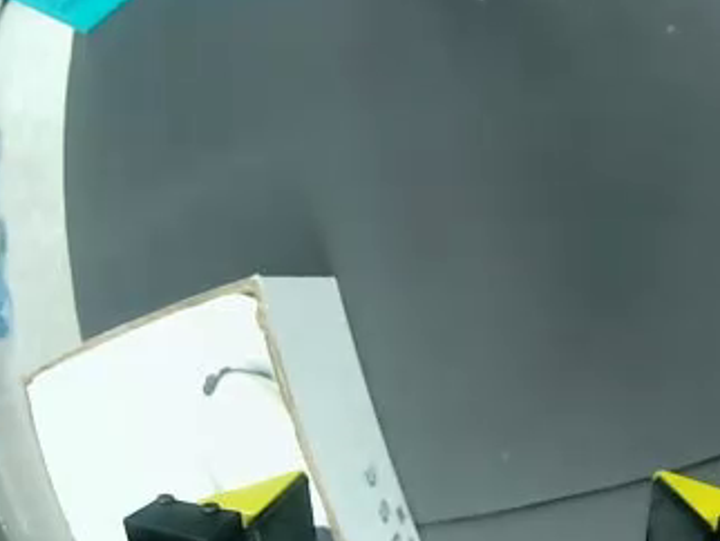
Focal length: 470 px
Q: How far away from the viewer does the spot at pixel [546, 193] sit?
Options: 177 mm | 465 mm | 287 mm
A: 287 mm
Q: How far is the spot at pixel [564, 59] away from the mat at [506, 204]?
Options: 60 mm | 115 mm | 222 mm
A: 115 mm
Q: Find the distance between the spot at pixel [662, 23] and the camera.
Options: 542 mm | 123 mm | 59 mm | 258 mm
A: 258 mm
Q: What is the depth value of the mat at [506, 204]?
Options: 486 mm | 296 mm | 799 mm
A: 296 mm
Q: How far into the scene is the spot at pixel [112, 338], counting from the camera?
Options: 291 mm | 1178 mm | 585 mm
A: 291 mm
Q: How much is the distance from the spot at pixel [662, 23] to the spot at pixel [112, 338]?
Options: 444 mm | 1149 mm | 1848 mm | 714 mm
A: 444 mm
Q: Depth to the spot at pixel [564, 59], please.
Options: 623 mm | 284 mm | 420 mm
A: 284 mm
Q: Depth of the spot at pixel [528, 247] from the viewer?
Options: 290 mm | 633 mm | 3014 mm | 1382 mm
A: 290 mm
